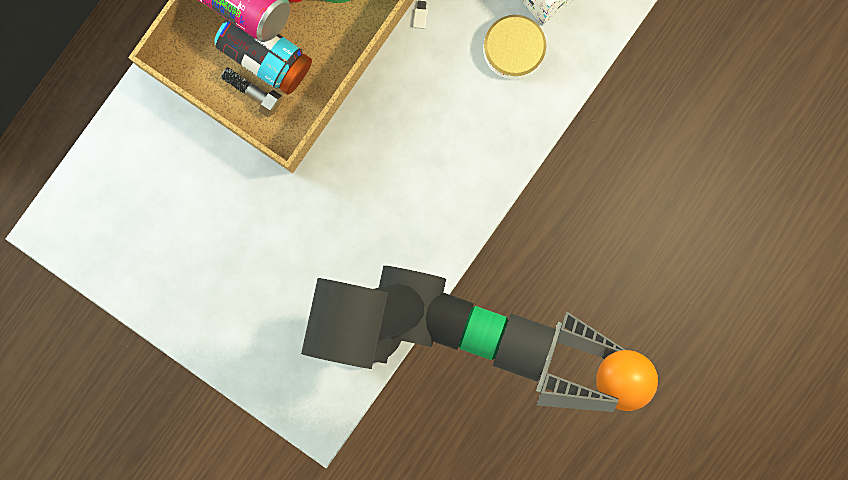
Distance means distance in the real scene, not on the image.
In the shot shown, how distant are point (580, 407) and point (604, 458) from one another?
1231 millimetres

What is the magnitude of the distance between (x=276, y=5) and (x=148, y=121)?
0.870 ft

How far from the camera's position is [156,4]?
2984mm

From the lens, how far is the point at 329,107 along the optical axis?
2075 mm

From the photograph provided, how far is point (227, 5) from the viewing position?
2041 mm

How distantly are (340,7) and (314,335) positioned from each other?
0.72 meters

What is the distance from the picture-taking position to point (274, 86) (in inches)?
82.97

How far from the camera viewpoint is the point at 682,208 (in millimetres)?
2961

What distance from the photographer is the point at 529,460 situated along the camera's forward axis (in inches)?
115.40

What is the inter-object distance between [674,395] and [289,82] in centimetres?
118.3

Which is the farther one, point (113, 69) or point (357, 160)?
point (113, 69)

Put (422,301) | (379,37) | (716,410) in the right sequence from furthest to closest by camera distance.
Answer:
1. (716,410)
2. (379,37)
3. (422,301)

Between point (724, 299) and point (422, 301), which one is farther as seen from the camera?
point (724, 299)

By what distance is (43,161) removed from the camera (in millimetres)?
2965

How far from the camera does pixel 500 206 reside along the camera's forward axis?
214.2 cm

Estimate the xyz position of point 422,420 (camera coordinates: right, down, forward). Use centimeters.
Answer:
(-0.3, 34.0, 293.5)

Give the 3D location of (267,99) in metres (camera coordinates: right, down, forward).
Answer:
(-0.213, -0.191, 2.116)
